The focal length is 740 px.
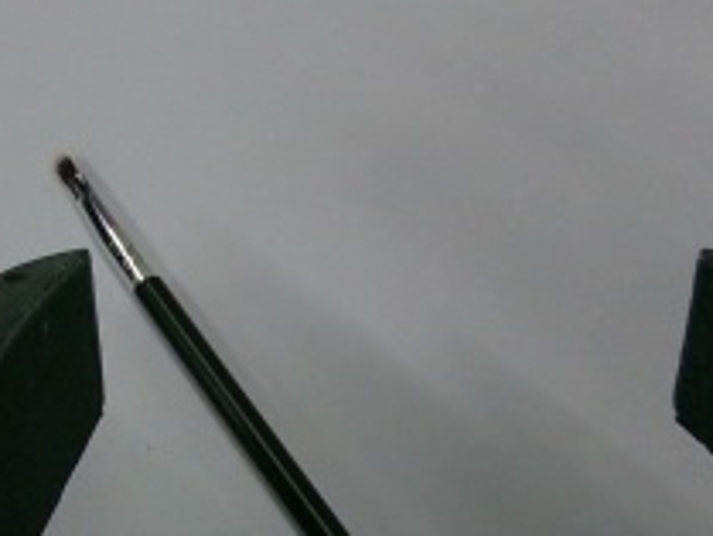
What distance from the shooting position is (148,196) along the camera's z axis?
15.0 centimetres

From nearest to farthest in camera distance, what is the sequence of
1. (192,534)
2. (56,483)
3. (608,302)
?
(56,483)
(192,534)
(608,302)

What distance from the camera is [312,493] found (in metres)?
0.12

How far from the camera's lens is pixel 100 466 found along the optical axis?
0.413 ft

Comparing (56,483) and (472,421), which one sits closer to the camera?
(56,483)

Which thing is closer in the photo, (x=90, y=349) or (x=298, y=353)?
(x=90, y=349)

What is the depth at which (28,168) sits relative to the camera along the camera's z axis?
152mm

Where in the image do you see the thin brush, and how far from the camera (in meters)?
(199, 353), 0.134 meters

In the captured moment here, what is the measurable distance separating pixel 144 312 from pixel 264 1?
83mm

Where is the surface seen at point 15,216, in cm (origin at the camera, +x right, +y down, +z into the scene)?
(-6.9, -1.0, 14.7)

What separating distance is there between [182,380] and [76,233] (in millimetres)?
39

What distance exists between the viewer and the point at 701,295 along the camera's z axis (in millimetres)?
93

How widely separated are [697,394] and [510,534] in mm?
43

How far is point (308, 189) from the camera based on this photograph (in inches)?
5.98

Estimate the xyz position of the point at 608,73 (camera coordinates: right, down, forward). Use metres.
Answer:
(0.057, -0.044, 0.168)

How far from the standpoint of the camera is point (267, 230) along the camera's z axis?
148 mm

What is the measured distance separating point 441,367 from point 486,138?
53 mm

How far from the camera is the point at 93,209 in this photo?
0.485 feet
